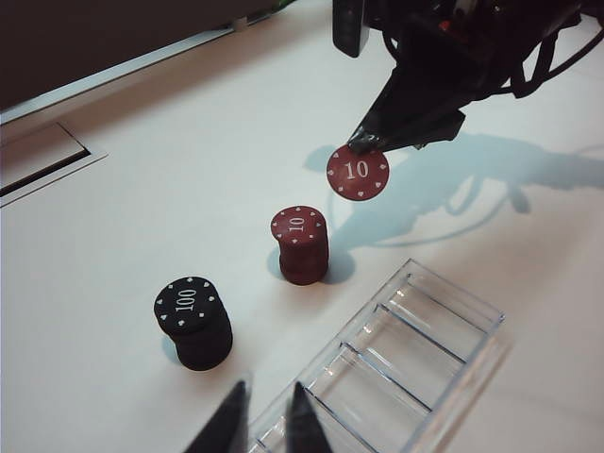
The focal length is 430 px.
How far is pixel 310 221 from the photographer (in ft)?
1.03

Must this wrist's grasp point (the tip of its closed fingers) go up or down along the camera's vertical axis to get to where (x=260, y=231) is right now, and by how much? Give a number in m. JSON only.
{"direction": "up", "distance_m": 0.034}

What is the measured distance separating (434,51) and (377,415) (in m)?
0.23

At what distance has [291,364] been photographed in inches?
11.48

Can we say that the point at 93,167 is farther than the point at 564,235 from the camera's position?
Yes

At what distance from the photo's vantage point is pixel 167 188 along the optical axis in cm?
42.5

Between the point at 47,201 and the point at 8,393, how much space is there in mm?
197

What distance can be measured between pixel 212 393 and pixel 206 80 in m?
0.43

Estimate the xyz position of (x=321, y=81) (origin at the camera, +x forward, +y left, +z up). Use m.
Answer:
(0.564, -0.015, 0.192)

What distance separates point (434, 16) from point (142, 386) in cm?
29.7

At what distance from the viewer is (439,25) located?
252mm

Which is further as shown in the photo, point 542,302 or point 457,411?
point 542,302

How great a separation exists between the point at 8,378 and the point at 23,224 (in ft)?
0.53

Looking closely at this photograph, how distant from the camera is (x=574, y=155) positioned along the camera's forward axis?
437mm

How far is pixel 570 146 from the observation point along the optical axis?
448 millimetres

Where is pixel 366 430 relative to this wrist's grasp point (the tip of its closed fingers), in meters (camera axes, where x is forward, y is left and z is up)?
(0.166, -0.043, -0.085)

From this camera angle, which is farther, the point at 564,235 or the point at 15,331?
the point at 564,235

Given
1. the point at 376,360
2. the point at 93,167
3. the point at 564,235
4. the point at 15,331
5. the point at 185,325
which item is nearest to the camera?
the point at 185,325

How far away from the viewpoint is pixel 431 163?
1.436 feet

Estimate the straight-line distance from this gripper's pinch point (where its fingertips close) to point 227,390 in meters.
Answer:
0.20

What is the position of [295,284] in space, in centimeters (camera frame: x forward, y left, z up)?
(33.7, 1.1, -4.5)

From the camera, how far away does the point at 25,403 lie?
279 millimetres

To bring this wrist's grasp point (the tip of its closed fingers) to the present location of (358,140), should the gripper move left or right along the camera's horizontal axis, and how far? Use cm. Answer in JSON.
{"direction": "right", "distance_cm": 3.9}

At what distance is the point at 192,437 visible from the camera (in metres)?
0.26

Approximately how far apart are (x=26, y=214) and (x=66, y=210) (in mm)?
36

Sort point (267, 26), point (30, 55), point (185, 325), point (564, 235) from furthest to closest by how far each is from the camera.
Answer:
point (267, 26) > point (30, 55) > point (564, 235) > point (185, 325)

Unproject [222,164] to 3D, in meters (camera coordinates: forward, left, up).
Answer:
(0.449, 0.092, 0.066)
